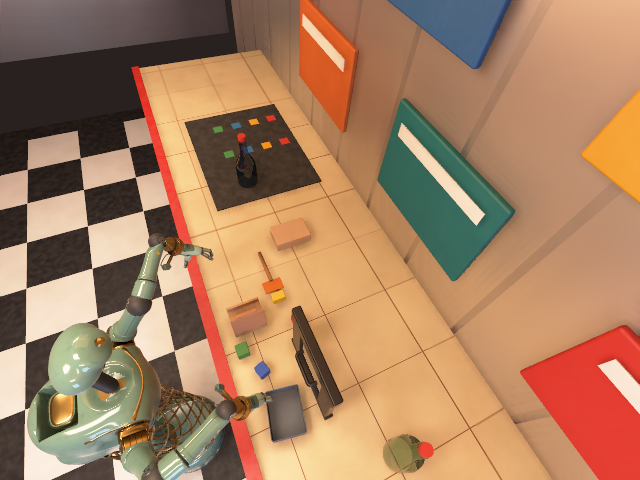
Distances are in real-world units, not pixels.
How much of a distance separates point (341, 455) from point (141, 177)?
9.946 ft

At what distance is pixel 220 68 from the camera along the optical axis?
260.4cm

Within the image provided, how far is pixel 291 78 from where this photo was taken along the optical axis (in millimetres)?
2413

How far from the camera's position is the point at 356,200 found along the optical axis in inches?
75.99

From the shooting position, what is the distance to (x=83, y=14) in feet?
13.50

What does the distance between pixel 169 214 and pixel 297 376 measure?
87.24 inches

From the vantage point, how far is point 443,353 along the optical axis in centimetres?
146.3

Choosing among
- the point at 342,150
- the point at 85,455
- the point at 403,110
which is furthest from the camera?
the point at 342,150

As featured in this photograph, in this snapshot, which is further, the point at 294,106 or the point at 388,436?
the point at 294,106

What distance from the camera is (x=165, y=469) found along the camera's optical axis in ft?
2.70

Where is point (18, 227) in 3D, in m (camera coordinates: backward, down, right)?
(-2.831, -0.105, -2.534)

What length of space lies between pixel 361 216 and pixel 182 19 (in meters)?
4.49

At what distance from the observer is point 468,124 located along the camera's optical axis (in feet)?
3.60

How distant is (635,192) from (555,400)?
2.361 feet

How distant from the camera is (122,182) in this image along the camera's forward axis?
3.19 metres

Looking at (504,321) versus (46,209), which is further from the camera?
(46,209)

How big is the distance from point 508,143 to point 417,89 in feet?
1.44

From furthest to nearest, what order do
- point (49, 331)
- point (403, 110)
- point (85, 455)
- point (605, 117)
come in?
point (49, 331)
point (403, 110)
point (85, 455)
point (605, 117)

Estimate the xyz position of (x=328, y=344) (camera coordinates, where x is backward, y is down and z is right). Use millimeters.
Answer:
(-1450, 450, 37)

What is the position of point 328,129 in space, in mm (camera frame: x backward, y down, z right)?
(-2107, -691, 53)

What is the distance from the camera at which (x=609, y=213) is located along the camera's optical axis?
2.621 ft

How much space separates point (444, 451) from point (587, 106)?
1204mm

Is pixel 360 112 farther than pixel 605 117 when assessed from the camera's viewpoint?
Yes
